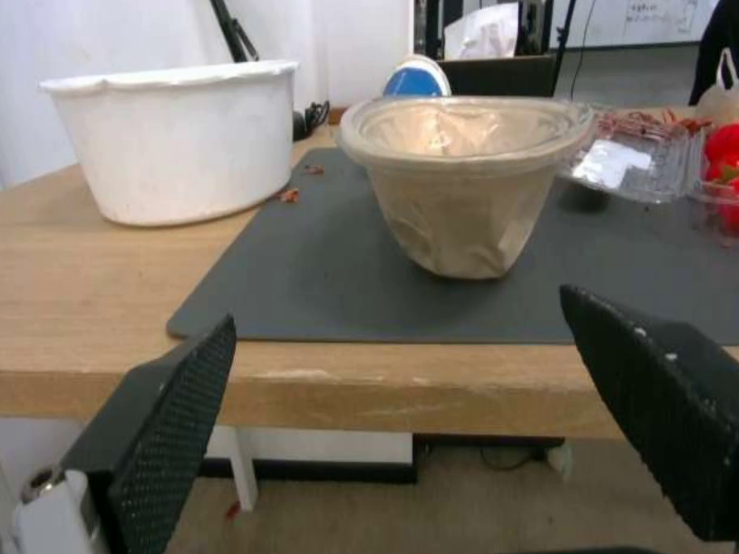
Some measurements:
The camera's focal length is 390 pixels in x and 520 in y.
Along the camera's viewing axis, the beige lidded bowl at (464, 177) is 6.5in out.
In this image, the depth of point (347, 529) is roughly 37.9in.
In camera coordinates, point (514, 465) has a depth of 43.3in.
The scene depth at point (651, 516) is 38.3in.
As the crow flies, point (590, 252) to the beige lidded bowl at (464, 177) is 5.7in.
The picture puts point (675, 454) at a depth of 3.0in.
